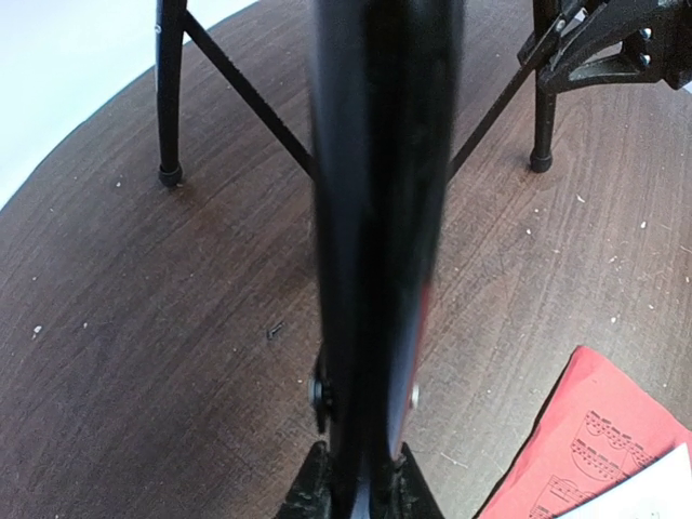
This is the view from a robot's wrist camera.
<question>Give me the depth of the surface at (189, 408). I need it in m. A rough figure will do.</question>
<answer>0.19 metres.</answer>
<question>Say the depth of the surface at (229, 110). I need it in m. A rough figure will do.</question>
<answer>0.29 metres.</answer>
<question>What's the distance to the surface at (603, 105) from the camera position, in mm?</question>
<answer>309 millimetres.</answer>
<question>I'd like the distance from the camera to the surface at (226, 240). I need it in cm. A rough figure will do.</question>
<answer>24 centimetres.</answer>
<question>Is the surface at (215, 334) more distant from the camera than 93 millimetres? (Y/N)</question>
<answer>Y.</answer>
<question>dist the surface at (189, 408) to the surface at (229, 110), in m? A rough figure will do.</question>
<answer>0.25 metres.</answer>
